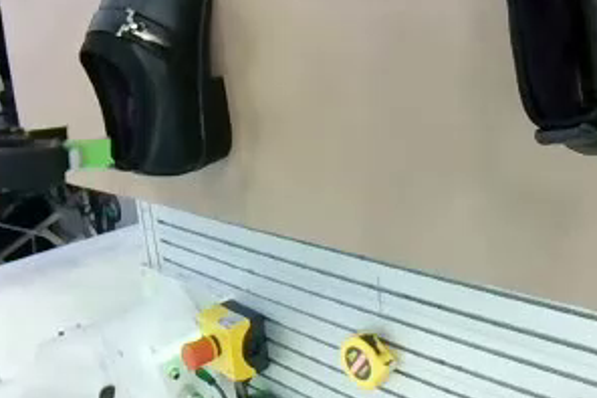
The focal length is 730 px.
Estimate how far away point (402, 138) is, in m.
0.48
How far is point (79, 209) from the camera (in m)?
3.38
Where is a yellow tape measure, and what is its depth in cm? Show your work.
Position in the image: (364, 356)
Opposite edges: (346, 339), (386, 379)
Span in pixels = √((386 − 346)² + (379 − 339)²) = 57 px
Actual span ≈ 6.1 cm
Distance = focal length × actual span ÷ span in pixels = 730 × 6.1 ÷ 57 = 78.1 cm
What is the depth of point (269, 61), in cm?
55.4
